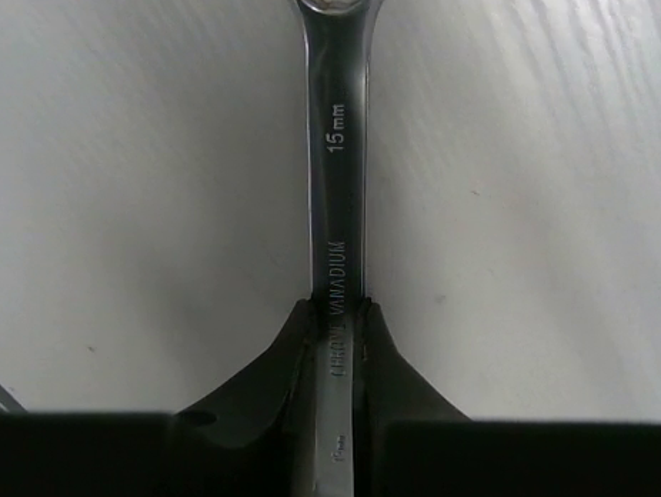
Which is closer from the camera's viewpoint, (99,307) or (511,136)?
(511,136)

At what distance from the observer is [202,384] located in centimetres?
16.7

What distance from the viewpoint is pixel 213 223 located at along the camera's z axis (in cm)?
14.3

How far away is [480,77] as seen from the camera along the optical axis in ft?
0.392

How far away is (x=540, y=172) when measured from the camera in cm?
12.7

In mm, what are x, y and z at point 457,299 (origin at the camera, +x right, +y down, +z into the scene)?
(33, 13, 144)

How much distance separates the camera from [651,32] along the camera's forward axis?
11.1 centimetres

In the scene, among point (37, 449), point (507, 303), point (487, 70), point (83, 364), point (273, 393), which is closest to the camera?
point (37, 449)

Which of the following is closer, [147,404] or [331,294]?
[331,294]

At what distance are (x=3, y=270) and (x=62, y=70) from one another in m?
0.060

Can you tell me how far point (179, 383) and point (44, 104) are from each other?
83mm

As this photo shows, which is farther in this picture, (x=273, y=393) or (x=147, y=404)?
(x=147, y=404)

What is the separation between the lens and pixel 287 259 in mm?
145

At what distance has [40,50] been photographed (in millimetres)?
129

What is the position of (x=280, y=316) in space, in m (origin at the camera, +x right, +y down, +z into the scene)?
(-0.013, 0.018, 0.153)

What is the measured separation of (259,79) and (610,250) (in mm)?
93

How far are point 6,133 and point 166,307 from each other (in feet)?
0.189

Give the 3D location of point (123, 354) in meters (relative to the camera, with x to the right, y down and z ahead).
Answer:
(-0.060, 0.031, 0.165)

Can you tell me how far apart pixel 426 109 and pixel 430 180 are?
0.055ft

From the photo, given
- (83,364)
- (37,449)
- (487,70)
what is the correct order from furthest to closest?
(83,364), (487,70), (37,449)

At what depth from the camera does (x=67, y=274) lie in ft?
0.509

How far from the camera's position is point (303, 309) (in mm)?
136

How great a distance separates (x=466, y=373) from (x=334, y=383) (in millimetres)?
37
